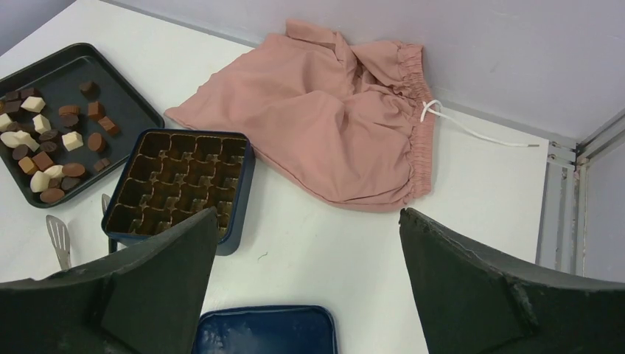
the pink cloth length (mm) = 439
farther of the lid at (263, 330) and the pink cloth = pink cloth
